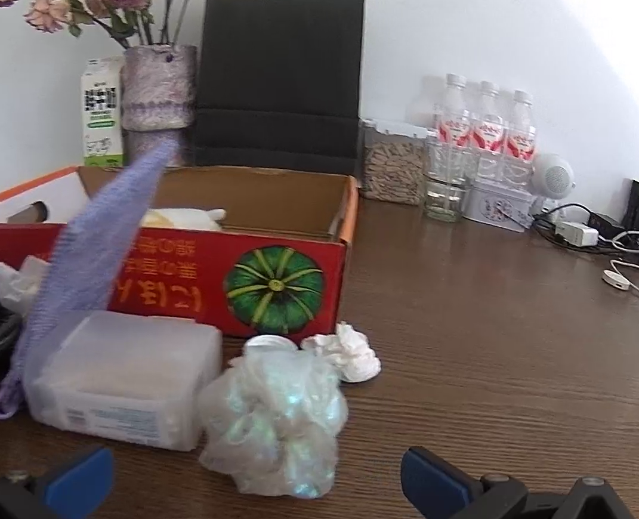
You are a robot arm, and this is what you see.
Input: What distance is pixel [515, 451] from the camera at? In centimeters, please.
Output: 20.6 centimeters
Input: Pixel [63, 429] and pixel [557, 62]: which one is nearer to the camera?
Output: pixel [63, 429]
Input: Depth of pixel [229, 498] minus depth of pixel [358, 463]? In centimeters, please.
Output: -2.8 centimeters
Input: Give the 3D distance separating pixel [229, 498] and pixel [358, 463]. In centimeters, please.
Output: 6.3 centimeters
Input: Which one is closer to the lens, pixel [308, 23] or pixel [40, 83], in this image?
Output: pixel [308, 23]
